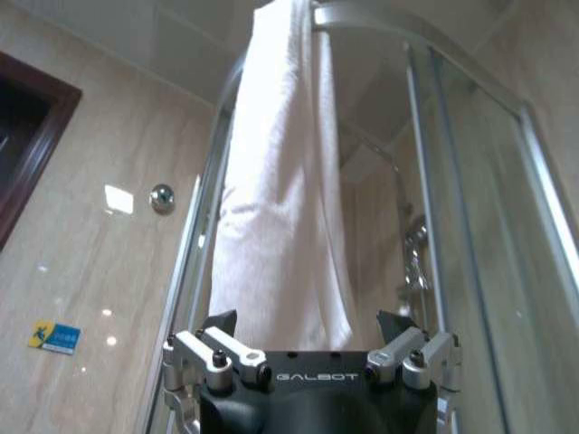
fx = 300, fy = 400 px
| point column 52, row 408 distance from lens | 1.00 metres |
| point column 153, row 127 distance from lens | 1.47 metres |
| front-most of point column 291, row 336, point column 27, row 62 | point column 291, row 336 |
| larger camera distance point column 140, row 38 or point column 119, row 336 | point column 140, row 38 |
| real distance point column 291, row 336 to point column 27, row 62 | 1.68 metres |
